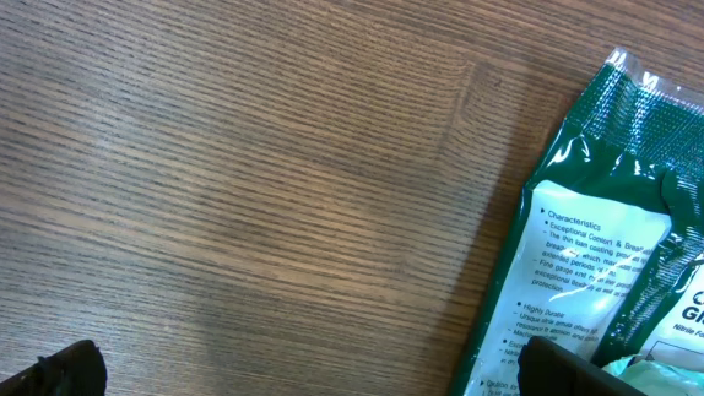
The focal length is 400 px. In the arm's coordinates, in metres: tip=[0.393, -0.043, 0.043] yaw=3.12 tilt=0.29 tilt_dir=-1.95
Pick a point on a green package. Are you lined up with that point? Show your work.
Green package: at (596, 275)
Going straight down, the gripper lands at: (294, 287)
Offset right in the image: about 0.110 m
Offset up in the image: about 0.005 m
Image right, in the arm's axes = (cos(yaw), sin(yaw)) = (cos(3.12), sin(3.12)) = (-1.000, 0.022)
Image up, in the arm's axes = (-sin(yaw), cos(yaw)) = (-0.022, -1.000)
Move = offset right * image right + offset up * image up = 0.110 * (-1.000, 0.022) + 0.005 * (-0.022, -1.000) = (-0.110, -0.003) m
New position = tip + move = (0.393, -0.043) + (-0.110, -0.003) = (0.283, -0.046) m
Length of the move = sqrt((-0.110)^2 + (-0.003)^2) = 0.110 m
Lined up (within 0.02 m)? 0.110 >= 0.02, so no
